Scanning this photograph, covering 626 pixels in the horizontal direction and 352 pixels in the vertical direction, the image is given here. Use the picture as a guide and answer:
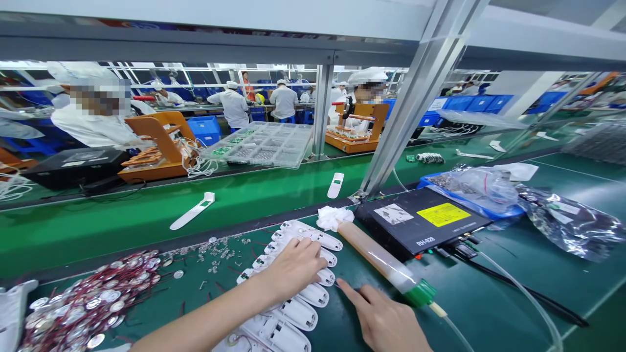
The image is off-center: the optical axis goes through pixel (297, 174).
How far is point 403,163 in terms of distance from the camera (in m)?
0.73

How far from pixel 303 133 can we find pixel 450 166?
71.0cm

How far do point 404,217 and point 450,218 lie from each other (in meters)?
0.10

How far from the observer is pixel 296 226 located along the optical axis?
370 mm

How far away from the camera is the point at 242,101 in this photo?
2796 mm

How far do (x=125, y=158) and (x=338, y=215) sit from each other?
0.94m

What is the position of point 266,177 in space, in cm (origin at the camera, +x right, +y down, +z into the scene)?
(-16.0, 2.3, 78.1)

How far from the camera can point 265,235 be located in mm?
356

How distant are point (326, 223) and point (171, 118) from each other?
3.084 ft

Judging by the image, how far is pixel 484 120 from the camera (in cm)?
105.2

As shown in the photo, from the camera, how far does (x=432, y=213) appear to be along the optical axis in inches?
13.78

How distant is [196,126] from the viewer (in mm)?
2534

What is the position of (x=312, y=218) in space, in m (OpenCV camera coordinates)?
(0.040, 0.157, 0.403)

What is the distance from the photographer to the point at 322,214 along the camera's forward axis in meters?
0.40

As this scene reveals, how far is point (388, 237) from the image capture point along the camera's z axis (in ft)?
1.02

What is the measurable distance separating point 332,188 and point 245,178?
1.521 feet

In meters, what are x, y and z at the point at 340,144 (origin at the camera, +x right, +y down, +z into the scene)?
(0.232, -0.213, 0.806)
